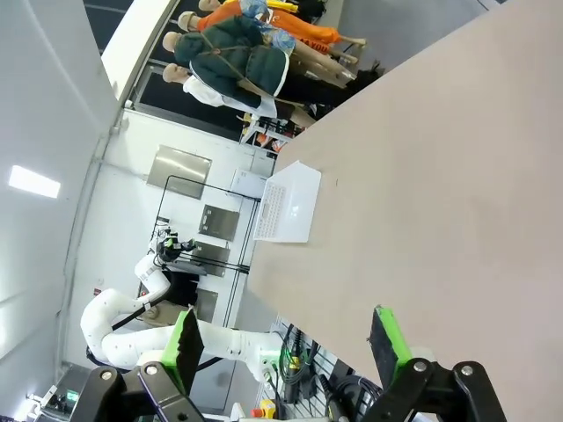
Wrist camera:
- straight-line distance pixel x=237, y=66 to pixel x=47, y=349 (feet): 13.1
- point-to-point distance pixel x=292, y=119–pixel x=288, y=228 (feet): 6.0
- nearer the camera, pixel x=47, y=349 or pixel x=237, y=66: pixel x=237, y=66
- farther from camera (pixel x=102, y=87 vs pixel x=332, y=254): pixel x=102, y=87
